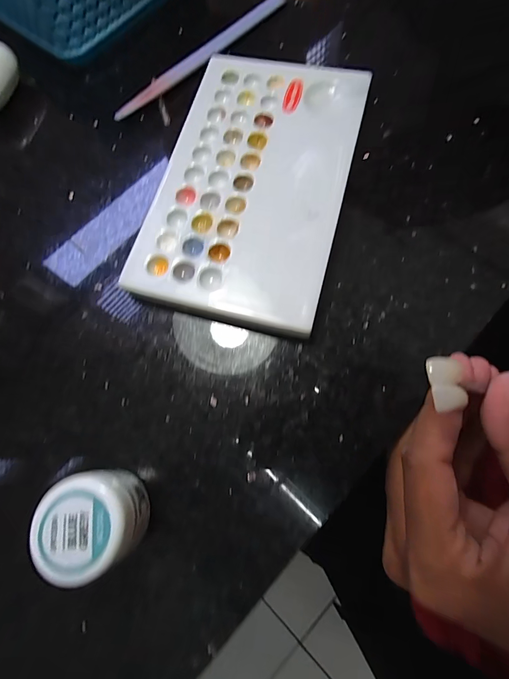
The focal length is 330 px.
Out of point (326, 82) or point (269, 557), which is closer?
point (269, 557)

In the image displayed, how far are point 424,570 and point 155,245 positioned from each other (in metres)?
0.175

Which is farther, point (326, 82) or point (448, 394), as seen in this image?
point (326, 82)

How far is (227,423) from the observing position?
0.481 feet

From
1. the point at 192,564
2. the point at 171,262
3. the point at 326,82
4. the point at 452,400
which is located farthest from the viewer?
the point at 326,82

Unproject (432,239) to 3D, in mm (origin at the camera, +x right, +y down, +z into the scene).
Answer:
(88, -49, 165)

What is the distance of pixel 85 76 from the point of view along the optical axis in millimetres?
226

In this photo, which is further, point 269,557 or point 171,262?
point 171,262

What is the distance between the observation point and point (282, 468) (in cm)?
13.9

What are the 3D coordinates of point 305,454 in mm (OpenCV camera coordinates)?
(21, 48, 141)

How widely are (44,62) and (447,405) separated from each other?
11.95 inches

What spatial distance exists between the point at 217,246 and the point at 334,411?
94 millimetres

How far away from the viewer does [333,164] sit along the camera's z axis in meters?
0.168

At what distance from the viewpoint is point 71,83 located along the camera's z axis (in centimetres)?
22.7

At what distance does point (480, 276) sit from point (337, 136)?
0.099m

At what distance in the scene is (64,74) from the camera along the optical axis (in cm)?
22.3

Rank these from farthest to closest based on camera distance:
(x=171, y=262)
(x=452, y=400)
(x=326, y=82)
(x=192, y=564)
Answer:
(x=326, y=82) → (x=171, y=262) → (x=192, y=564) → (x=452, y=400)

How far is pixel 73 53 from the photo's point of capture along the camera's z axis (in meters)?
0.212

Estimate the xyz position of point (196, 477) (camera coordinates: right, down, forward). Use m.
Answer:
(-0.024, 0.058, 0.141)

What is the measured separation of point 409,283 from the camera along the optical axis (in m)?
0.160

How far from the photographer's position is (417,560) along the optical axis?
0.123 m

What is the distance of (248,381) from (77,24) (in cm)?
23.9

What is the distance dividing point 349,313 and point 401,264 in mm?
36
